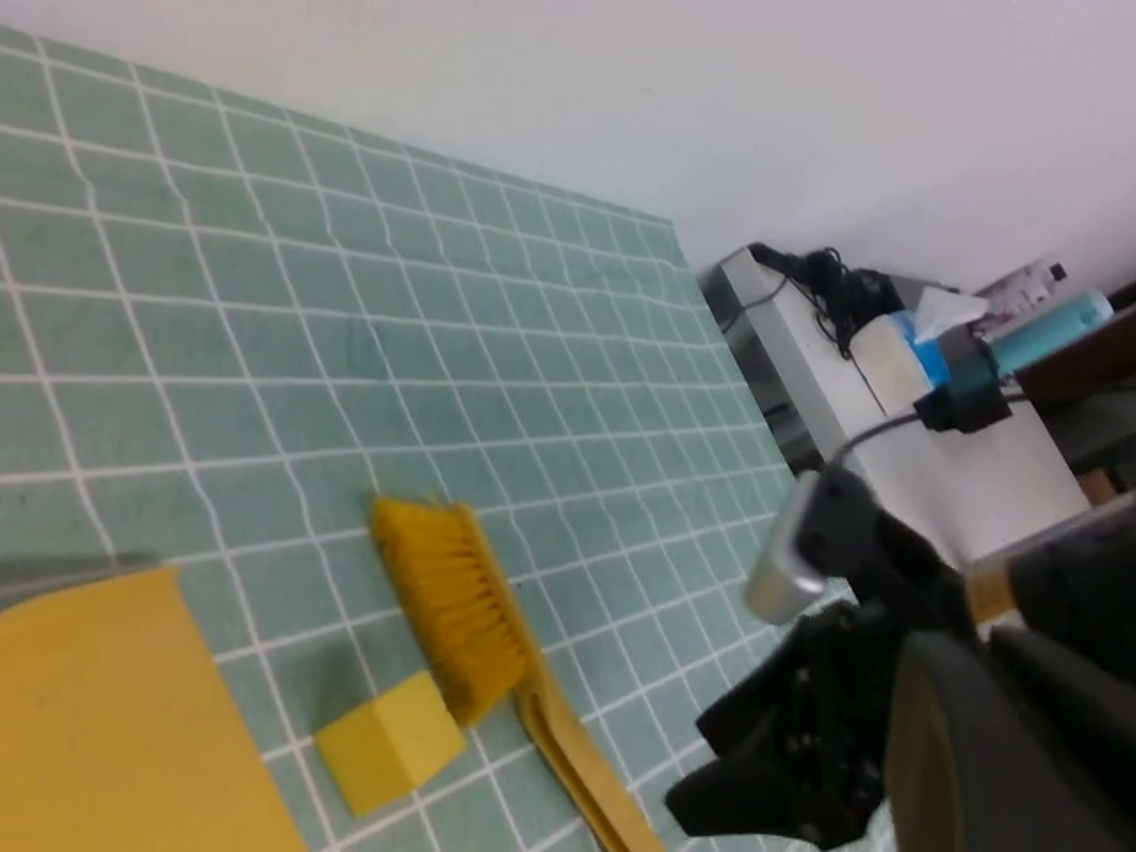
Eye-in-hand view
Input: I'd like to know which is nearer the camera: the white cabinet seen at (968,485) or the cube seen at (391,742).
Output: the cube
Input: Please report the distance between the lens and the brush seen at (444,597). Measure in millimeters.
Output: 481 mm
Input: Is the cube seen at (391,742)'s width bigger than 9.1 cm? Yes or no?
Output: no
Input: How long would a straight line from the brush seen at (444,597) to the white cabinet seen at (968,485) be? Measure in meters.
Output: 1.022 m
